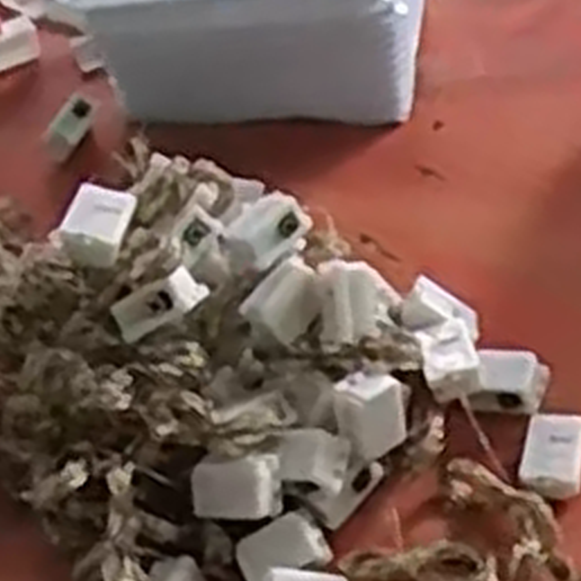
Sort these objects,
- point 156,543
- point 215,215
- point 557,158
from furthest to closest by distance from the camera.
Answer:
point 557,158 → point 215,215 → point 156,543

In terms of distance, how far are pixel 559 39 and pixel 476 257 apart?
5.77 inches

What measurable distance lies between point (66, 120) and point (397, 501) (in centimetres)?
23.3

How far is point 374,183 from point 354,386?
14.3 centimetres

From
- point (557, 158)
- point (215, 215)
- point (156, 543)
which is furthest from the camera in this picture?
point (557, 158)

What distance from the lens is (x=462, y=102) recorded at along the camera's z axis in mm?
582

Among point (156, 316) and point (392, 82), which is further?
point (392, 82)

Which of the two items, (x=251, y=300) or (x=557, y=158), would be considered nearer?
(x=251, y=300)

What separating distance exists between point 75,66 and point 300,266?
0.23m

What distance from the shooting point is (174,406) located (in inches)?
16.76

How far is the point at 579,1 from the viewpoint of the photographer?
62.5 centimetres

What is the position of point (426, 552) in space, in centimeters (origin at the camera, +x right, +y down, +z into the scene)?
(4.4, 8.4, 42.6)

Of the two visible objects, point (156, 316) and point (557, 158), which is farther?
point (557, 158)

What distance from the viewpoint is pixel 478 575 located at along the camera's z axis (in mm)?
424

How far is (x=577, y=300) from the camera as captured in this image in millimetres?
501

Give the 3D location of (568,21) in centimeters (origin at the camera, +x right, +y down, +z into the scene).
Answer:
(13.1, -12.6, 61.7)

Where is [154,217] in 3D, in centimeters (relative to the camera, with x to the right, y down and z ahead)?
(-4.6, -2.5, 45.6)

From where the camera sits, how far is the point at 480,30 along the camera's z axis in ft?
2.02

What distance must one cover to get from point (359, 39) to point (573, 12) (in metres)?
0.13

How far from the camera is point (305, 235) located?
0.46 m

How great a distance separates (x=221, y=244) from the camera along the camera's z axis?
18.40 inches

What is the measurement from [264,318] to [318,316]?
0.02 m

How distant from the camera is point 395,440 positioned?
17.17 inches
